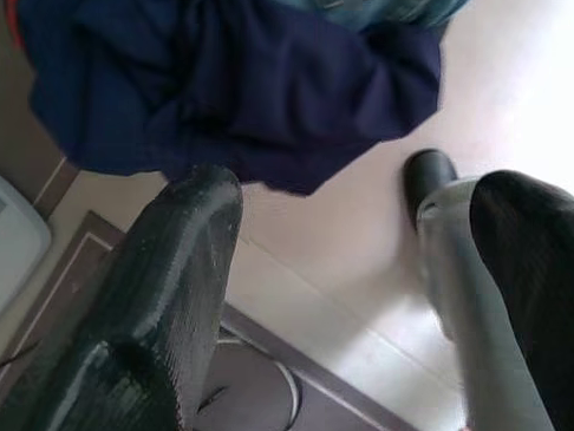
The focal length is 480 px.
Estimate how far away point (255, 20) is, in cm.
29.4
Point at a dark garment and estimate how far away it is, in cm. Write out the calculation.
Pixel: (171, 67)
Opposite edges: (8, 14), (439, 60)
Apparent span = √((439 - 8)² + (60 - 14)²) = 433 px
Physical span ≈ 29.3 cm
Distance = focal length × physical span / apparent span = 480 × 29.3 / 433 = 32.5 cm
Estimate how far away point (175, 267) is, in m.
0.063
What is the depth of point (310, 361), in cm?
68.2
